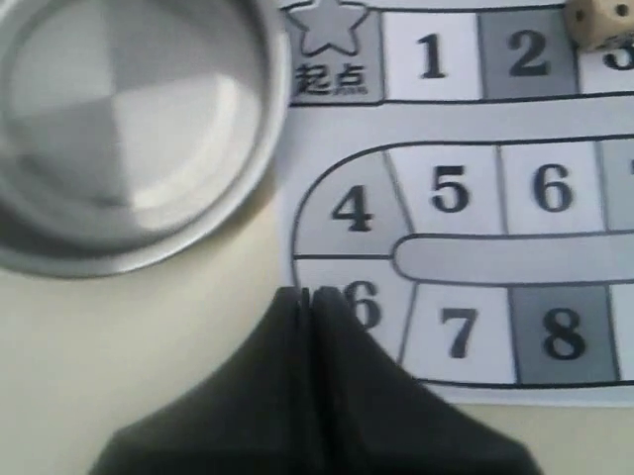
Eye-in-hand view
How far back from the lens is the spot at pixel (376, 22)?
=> 9.4in
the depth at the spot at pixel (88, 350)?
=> 9.2in
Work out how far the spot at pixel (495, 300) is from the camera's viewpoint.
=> 9.0in
